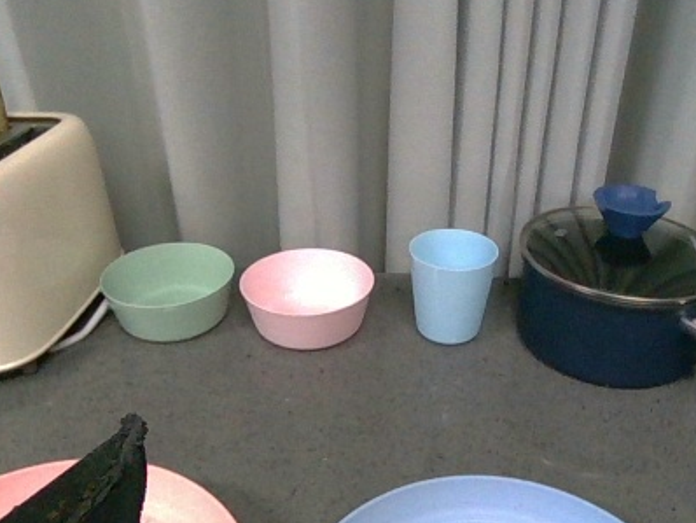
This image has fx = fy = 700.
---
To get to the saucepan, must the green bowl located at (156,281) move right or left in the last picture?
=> Right.
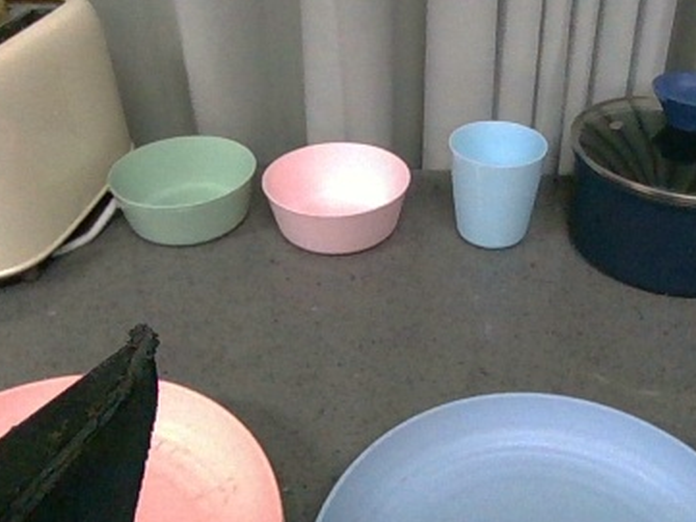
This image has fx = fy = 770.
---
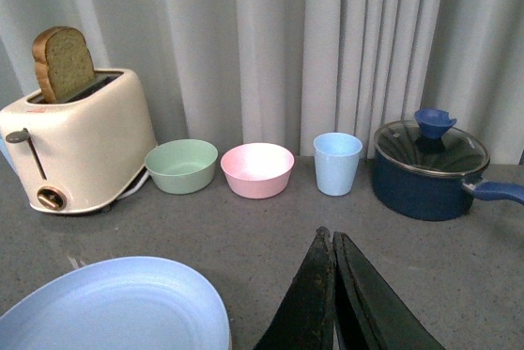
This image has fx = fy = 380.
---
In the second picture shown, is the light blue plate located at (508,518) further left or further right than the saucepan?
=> Left.
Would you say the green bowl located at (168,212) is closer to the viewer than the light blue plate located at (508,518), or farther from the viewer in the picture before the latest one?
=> Farther.
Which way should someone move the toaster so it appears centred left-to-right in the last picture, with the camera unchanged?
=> Right.
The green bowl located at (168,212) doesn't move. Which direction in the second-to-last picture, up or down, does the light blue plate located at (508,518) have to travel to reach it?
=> Up.
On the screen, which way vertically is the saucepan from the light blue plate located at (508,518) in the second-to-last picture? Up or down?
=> Up.
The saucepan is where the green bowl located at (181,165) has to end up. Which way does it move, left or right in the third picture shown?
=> Right.
